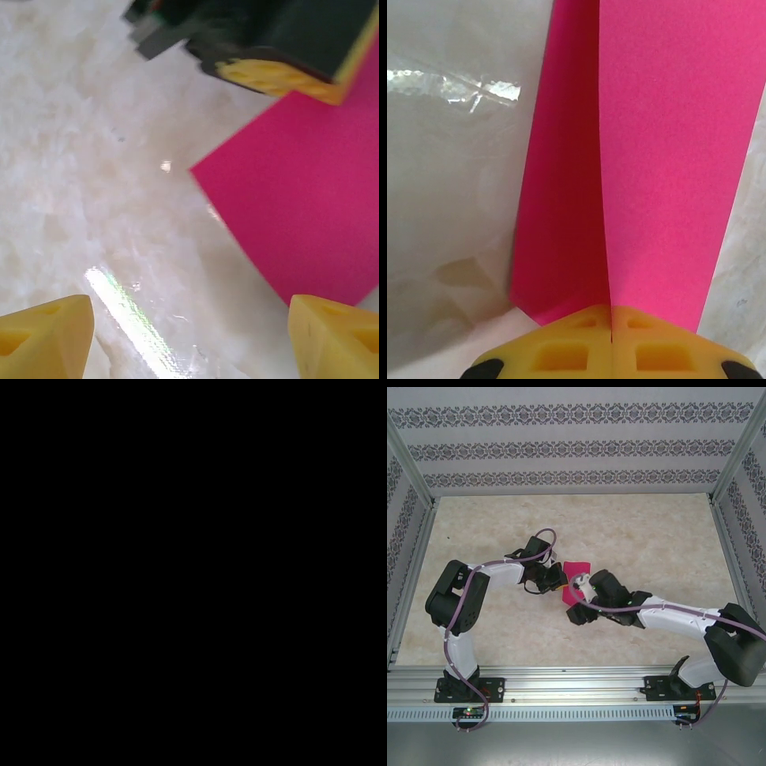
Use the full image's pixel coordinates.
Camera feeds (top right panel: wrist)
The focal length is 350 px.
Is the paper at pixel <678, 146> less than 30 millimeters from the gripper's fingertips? No.
